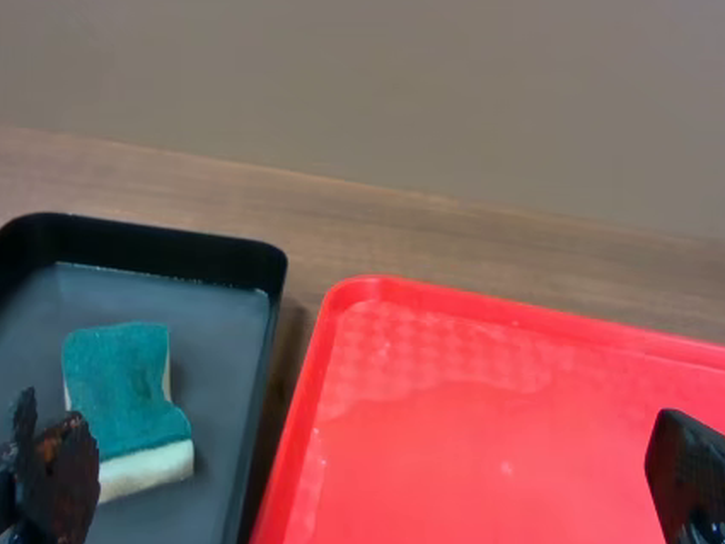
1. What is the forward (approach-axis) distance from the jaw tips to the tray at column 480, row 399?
Approx. 0.197 m
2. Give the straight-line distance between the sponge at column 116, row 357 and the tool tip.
Approx. 0.230 m
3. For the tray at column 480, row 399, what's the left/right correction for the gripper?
Right: 0.068 m
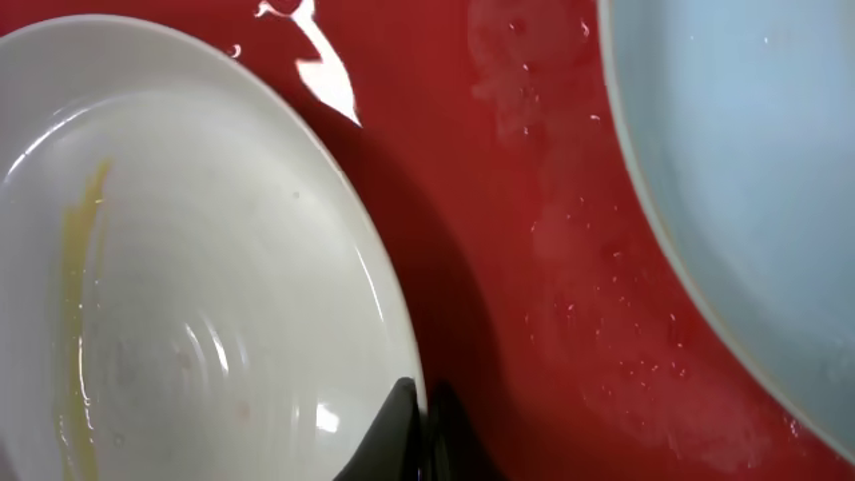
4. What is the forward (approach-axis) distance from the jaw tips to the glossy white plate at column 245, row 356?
Approx. 0.016 m
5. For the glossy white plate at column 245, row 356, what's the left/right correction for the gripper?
Left: 0.046 m
